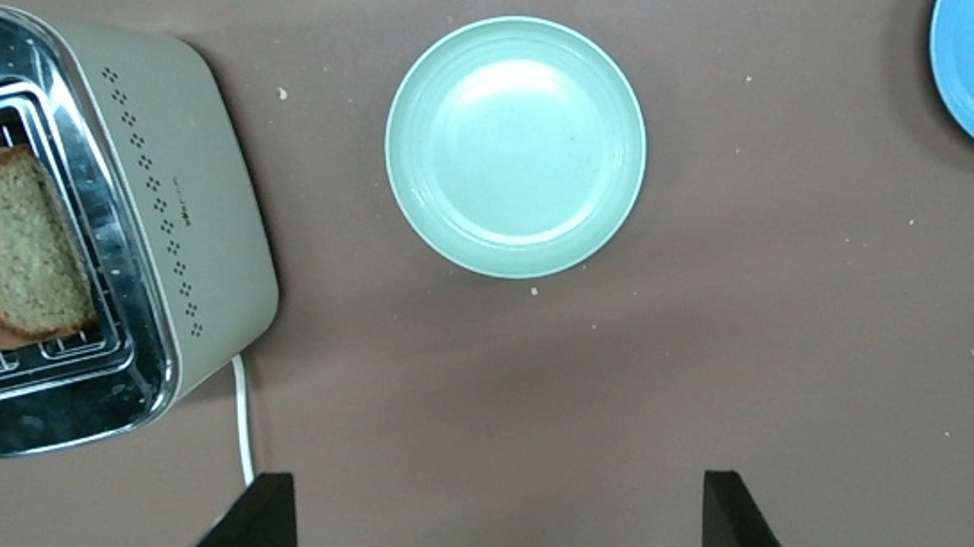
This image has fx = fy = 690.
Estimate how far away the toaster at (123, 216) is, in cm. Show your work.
Physical size ≈ 25.0 cm
Endpoints: (123, 29), (123, 433)
Size in the image = 433 − 29 = 404 px
Depth = focal length × physical size ÷ size in the image = 690 × 25.0 ÷ 404 = 42.7 cm
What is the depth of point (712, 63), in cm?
53.8
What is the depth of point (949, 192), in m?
0.555
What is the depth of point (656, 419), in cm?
58.9
